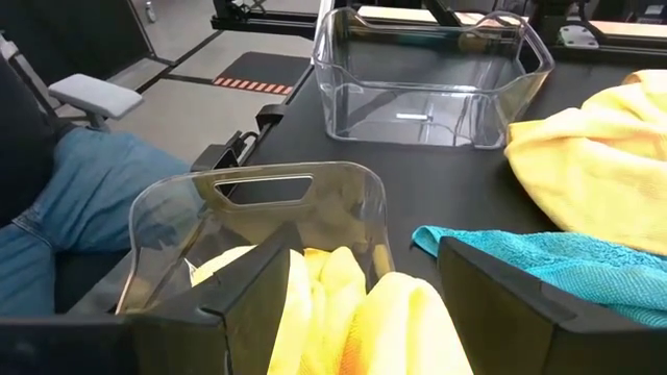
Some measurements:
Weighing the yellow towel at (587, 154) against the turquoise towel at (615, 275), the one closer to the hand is the turquoise towel.
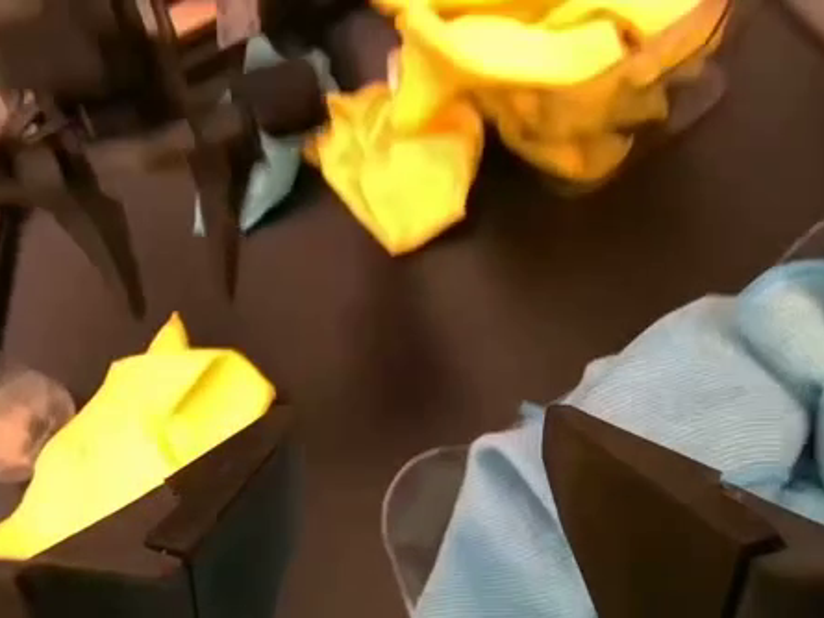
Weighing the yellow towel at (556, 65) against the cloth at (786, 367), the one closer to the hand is the cloth.
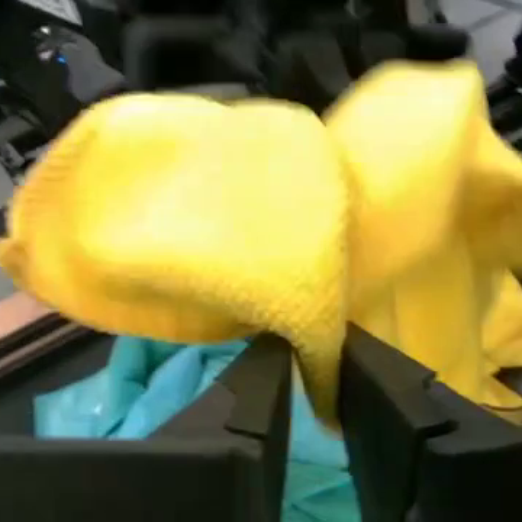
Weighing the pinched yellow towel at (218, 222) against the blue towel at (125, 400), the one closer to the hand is the pinched yellow towel.
